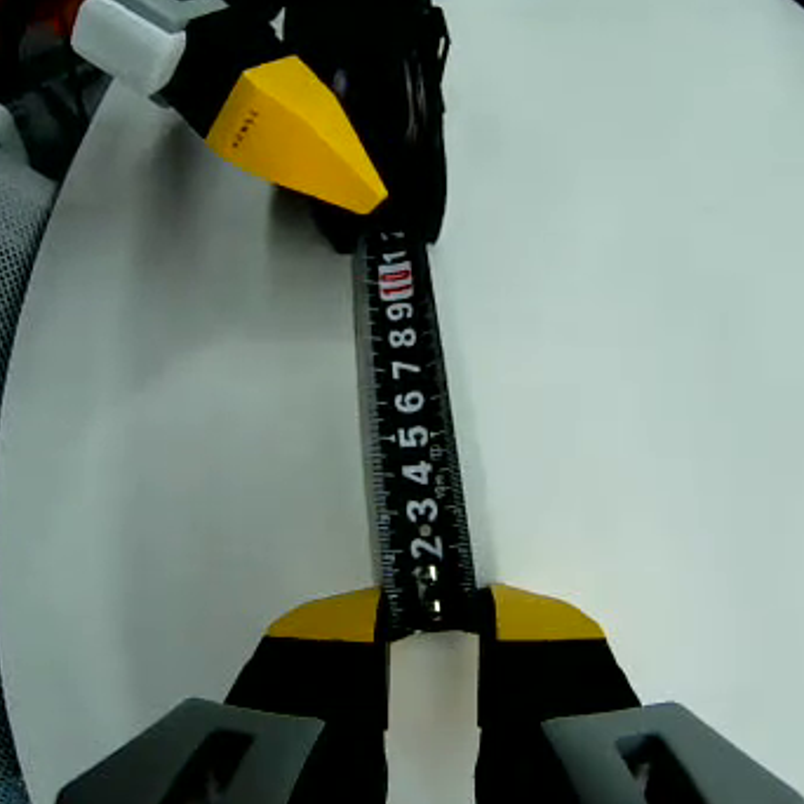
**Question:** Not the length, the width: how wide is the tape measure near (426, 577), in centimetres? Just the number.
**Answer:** 2.2

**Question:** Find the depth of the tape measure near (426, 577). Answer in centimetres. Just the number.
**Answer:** 10.9

